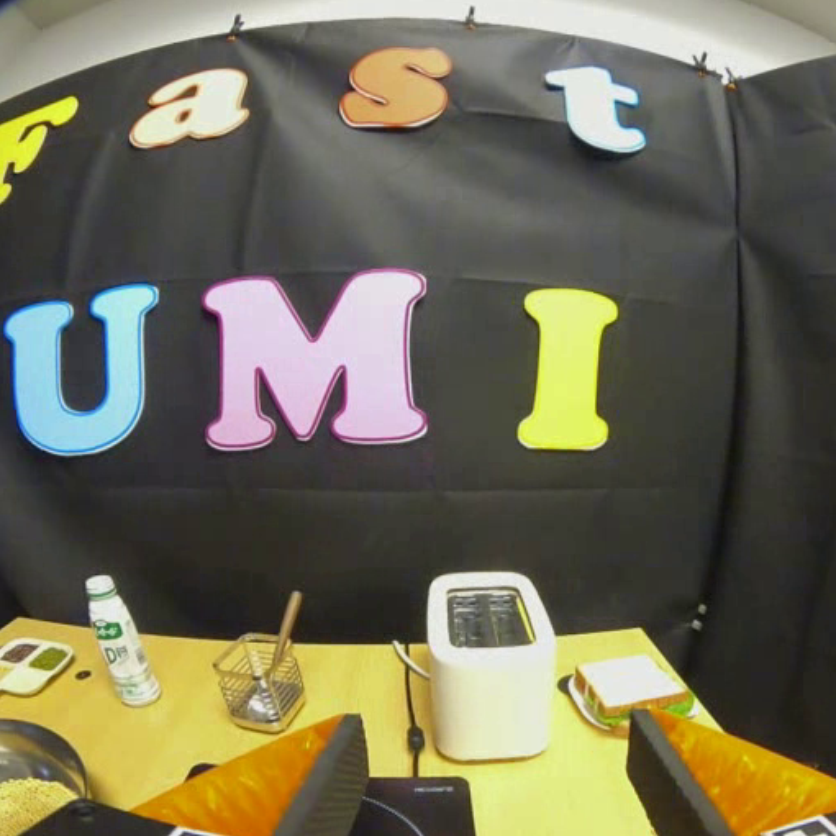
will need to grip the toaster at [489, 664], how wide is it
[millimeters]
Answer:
119 millimeters
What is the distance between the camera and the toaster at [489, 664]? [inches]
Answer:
18 inches
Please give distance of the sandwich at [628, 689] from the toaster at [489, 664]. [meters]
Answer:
0.20 meters
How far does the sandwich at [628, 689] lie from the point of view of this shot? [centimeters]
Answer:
56 centimeters
